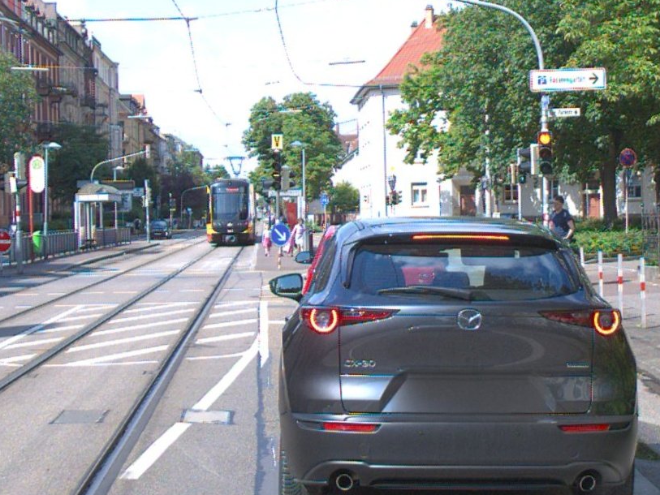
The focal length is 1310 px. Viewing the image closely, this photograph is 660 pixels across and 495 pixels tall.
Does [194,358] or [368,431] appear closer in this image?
[368,431]

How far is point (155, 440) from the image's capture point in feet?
30.0

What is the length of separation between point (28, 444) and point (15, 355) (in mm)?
6252

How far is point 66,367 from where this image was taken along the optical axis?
13.9m

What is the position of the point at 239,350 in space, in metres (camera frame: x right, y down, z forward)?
(-1.07, 1.15, 15.51)

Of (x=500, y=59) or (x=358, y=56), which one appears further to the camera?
(x=358, y=56)

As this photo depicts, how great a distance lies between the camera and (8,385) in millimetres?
12531

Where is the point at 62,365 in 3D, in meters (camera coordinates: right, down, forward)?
(-2.82, 1.19, 13.99)

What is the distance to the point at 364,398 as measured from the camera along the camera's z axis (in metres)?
6.04

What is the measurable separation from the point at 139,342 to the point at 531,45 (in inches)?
1159

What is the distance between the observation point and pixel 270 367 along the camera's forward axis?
1383cm

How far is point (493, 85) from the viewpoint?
4580 centimetres

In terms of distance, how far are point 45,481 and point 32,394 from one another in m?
4.01

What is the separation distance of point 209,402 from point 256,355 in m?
3.99

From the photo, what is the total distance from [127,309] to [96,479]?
15.1m

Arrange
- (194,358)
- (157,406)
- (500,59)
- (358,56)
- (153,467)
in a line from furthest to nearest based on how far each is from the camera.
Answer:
1. (358,56)
2. (500,59)
3. (194,358)
4. (157,406)
5. (153,467)

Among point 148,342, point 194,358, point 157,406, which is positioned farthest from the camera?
point 148,342

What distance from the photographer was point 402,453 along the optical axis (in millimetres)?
6054

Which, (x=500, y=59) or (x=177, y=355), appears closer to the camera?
(x=177, y=355)

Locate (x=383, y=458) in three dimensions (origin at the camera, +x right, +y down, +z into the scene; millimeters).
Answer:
(245, 913, 5994)

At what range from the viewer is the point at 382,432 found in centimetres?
600

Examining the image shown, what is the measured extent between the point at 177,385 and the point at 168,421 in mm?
2067

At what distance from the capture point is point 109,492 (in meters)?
7.45
